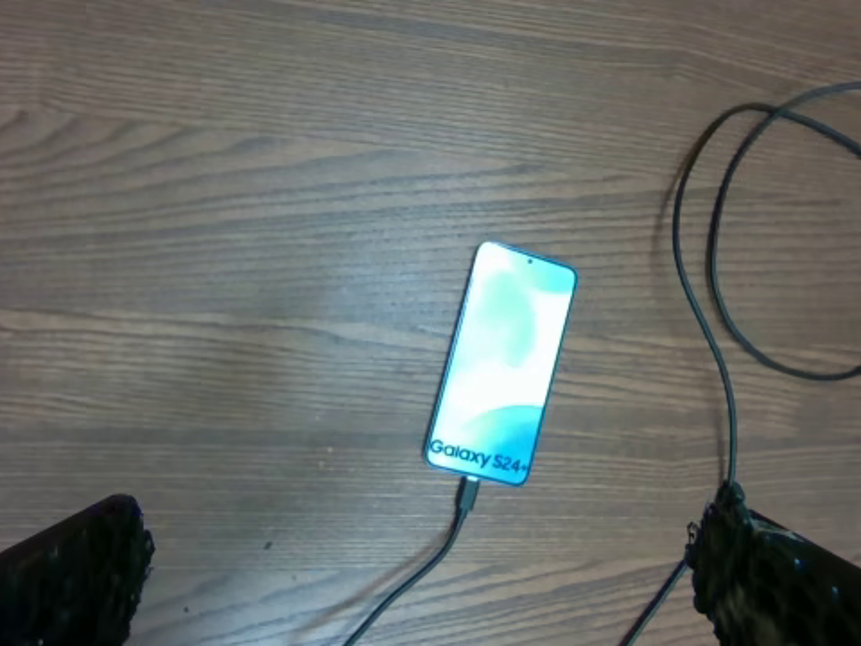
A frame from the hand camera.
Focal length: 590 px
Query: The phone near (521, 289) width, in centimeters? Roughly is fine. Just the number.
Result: 7
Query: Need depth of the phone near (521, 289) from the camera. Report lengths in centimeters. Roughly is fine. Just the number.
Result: 41
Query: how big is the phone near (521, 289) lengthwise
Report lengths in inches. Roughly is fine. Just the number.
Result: 6
